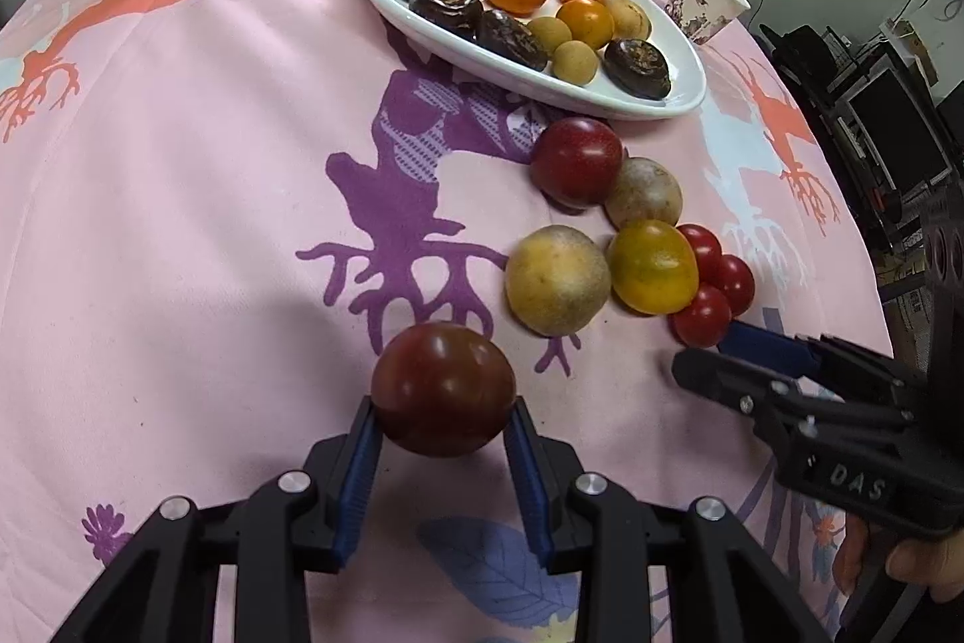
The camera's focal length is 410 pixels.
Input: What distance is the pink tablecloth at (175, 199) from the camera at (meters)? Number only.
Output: 0.14
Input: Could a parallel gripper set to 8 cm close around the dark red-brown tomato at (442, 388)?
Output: Yes.
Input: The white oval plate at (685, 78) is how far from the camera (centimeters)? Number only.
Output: 22
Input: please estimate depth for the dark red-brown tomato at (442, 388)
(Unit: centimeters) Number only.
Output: 10
